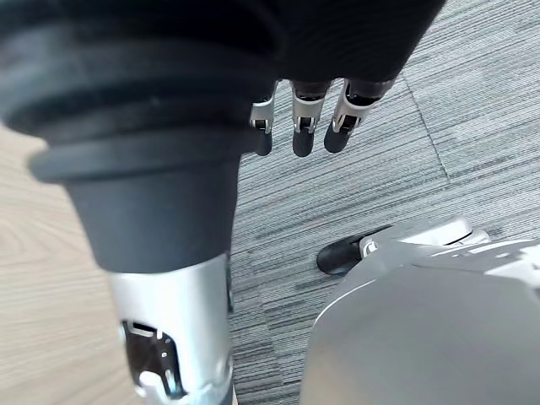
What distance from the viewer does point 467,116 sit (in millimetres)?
530

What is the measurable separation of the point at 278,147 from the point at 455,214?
1.362 ft

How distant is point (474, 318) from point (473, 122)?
0.603 metres

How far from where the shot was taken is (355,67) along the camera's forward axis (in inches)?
3.23

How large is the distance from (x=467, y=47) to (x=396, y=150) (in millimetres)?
276

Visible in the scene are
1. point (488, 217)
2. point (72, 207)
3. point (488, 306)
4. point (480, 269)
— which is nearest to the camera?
point (488, 306)

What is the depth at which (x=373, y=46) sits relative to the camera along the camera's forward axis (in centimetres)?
7.2

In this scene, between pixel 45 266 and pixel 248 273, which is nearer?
pixel 45 266

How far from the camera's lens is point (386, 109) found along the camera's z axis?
58.5cm

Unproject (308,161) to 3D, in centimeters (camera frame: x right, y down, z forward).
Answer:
(11.3, -12.9, 62.2)

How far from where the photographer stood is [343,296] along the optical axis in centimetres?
19.0

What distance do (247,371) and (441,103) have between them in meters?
0.748

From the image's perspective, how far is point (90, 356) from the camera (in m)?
0.299

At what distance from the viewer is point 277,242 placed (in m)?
0.613

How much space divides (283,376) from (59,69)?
659 millimetres

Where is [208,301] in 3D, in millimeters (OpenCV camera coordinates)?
(-15, 25, 72)

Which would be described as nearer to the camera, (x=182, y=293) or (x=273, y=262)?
(x=182, y=293)

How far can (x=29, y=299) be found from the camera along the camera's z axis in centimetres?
25.7

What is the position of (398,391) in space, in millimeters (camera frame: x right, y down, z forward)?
(47, 61, 87)

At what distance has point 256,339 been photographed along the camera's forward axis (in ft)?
1.948

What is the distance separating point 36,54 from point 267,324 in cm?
62.3

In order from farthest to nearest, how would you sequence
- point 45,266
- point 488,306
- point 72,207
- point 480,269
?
point 72,207, point 45,266, point 480,269, point 488,306

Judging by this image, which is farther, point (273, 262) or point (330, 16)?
point (273, 262)
